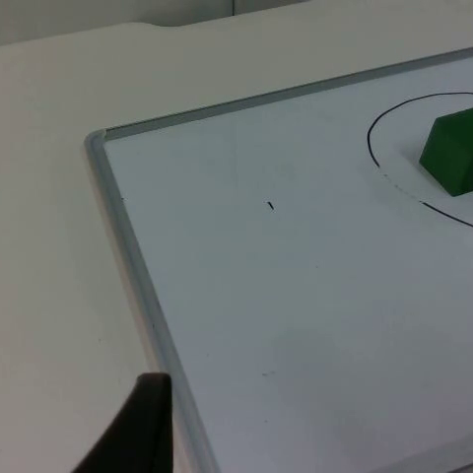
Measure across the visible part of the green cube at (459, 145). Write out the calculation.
True span ≈ 6.8 cm
Edge pixels: (459, 112), (459, 194)
Span in the image = 194 - 112 = 82 px
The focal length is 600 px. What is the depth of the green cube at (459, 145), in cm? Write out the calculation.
Distance from the camera = focal length · true span / span in the image = 600 · 6.8 / 82 = 49.8 cm
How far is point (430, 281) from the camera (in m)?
0.463
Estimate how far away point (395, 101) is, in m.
0.610
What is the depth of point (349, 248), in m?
0.486
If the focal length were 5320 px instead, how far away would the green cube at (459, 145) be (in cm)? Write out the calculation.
Distance from the camera = focal length · true span / span in the image = 5320 · 6.8 / 82 = 441.2 cm
